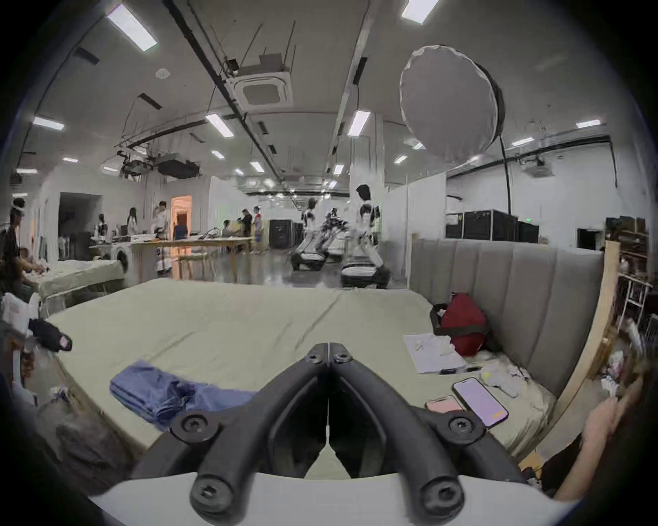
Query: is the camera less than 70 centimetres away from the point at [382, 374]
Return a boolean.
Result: true
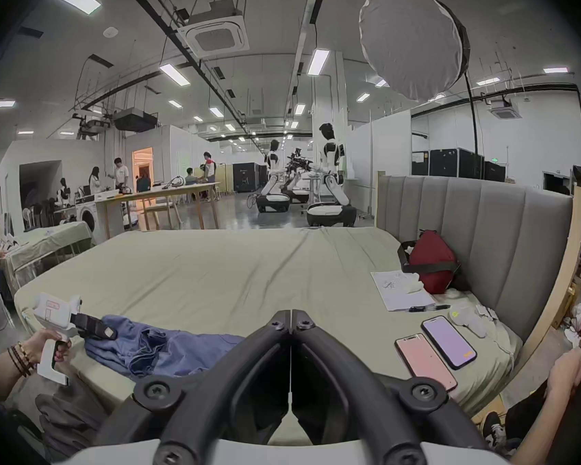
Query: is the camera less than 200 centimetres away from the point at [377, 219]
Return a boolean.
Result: true
